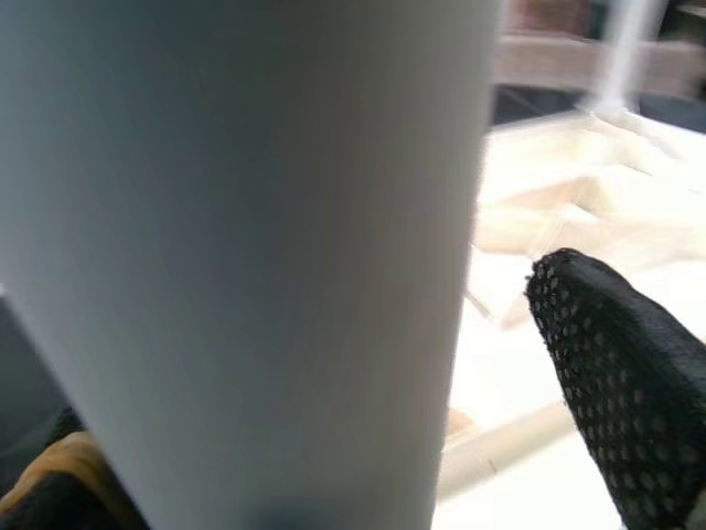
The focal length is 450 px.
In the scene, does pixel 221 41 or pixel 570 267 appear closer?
pixel 221 41

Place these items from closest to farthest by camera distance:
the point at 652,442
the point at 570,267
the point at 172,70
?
the point at 172,70 < the point at 652,442 < the point at 570,267

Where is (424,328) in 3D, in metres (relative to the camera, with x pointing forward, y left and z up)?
(0.066, -0.010, -0.010)

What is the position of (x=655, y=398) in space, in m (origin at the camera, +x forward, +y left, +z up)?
(0.061, -0.040, -0.018)

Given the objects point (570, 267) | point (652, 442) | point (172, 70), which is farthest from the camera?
point (570, 267)

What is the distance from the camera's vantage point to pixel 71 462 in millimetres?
64

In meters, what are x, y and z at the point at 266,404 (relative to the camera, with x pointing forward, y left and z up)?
(0.059, 0.012, -0.019)

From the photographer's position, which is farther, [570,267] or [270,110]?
[570,267]

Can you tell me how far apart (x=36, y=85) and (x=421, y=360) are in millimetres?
57

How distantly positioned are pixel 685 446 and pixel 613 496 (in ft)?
0.059

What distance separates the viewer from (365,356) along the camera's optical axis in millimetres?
62

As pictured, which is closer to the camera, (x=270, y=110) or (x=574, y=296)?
(x=270, y=110)

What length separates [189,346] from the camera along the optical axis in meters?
0.052

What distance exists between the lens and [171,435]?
0.060m

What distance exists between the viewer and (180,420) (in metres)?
0.058

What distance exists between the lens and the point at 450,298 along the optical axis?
0.068 metres

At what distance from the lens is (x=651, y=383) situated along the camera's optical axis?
62 mm

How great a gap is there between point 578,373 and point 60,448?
8.2cm

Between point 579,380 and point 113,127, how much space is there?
3.01 inches

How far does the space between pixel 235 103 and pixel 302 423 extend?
0.141ft

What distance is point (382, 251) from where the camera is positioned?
0.186ft

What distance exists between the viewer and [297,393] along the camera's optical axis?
6.0 cm
